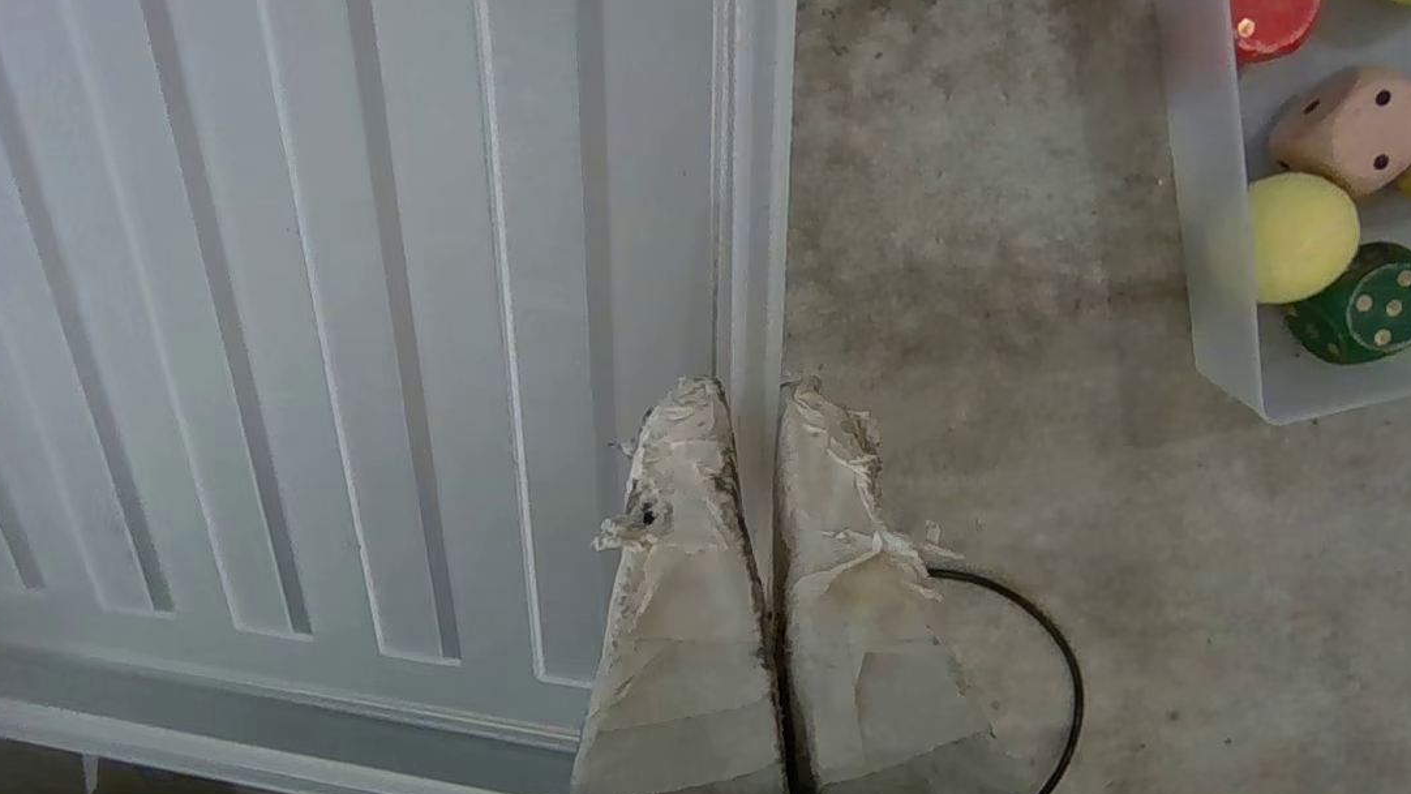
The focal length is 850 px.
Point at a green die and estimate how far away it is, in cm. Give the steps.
Location: (1372, 312)
Edges: (1341, 276), (1401, 348)
Apparent span = sqrt((1401 - 1341)^2 + (348 - 276)^2) = 94 px
Real span: about 4.9 cm
Distance from the camera = focal length * real span / apparent span = 850 * 4.9 / 94 = 44.3 cm
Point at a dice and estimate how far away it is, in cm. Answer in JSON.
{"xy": [1349, 133], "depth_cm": 40.9}
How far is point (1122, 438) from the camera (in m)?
0.504
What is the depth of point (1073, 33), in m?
0.446
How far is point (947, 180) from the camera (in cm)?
47.1
